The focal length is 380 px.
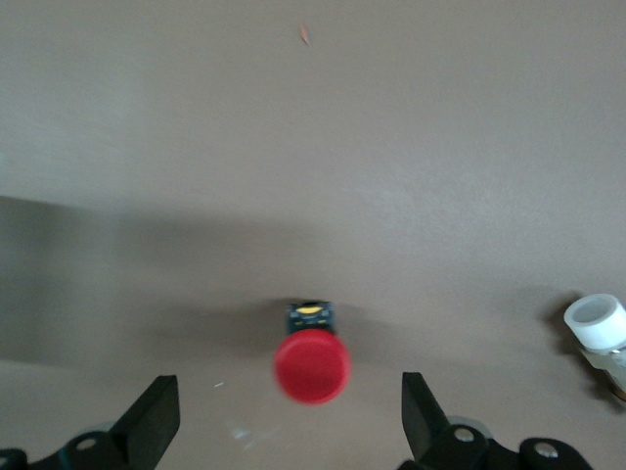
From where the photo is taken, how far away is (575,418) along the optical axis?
279mm

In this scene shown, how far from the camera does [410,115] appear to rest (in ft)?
0.848

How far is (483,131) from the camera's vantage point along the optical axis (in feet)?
0.856

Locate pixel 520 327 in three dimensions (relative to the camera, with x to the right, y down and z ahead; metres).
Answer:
(0.148, 0.064, 0.273)

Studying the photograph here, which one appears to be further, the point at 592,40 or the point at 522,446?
the point at 592,40

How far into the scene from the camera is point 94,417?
0.268m

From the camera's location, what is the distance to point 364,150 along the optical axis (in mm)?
260

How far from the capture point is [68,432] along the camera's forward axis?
269 millimetres

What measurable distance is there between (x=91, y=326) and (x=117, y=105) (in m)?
0.153

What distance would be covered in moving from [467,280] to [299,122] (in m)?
0.161

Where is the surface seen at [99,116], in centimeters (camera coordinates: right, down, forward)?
(-14.6, -8.3, 25.3)

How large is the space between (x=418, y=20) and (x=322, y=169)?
11.9 centimetres

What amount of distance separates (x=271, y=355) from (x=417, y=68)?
0.223m

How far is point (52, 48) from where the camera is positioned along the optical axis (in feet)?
0.815

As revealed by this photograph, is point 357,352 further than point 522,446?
Yes

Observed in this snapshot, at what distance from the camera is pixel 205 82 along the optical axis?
25.3 centimetres

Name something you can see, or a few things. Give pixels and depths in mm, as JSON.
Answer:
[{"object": "red button", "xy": [311, 367], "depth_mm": 193}]
